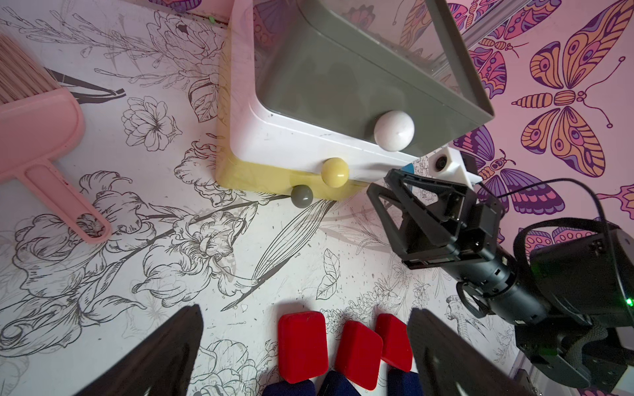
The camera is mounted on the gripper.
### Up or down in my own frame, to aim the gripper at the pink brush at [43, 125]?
up

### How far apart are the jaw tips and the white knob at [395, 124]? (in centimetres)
14.4

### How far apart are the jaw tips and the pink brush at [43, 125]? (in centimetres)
27.9

